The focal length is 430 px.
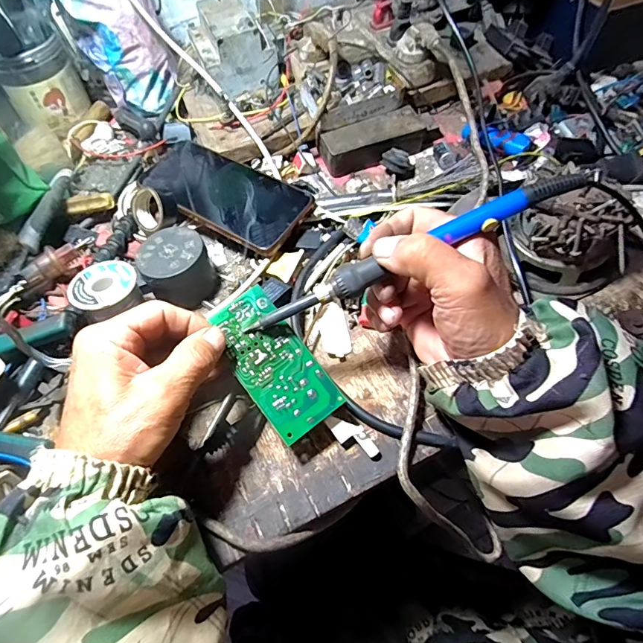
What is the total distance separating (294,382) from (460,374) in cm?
10.6

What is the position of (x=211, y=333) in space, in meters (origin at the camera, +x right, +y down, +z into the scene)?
(-0.071, 0.008, 0.267)

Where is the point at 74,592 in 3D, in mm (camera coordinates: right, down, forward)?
(-112, 123, 182)

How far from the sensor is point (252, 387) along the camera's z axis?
0.286 metres

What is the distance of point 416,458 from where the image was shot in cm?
30.4

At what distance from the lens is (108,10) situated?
0.411 meters

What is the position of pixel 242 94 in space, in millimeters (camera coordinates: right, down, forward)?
(-90, -254, 479)

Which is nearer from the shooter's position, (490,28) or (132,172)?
(132,172)

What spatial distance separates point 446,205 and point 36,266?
373mm

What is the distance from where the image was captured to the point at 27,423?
0.308m

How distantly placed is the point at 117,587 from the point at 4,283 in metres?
0.277

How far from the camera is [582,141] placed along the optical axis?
0.443 m

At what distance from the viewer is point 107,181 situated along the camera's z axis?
1.465ft

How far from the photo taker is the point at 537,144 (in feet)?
1.491

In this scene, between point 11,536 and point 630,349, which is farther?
point 630,349

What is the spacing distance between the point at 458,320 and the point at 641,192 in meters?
0.322

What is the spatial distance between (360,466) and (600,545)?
0.478 feet

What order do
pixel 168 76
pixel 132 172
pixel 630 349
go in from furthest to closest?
1. pixel 168 76
2. pixel 132 172
3. pixel 630 349

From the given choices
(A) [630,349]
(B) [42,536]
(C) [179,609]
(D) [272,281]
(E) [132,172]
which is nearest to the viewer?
(B) [42,536]

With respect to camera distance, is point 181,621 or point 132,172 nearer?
point 181,621

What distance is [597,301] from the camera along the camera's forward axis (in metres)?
0.370

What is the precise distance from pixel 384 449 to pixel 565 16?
1.674 ft

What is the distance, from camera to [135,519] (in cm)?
19.7
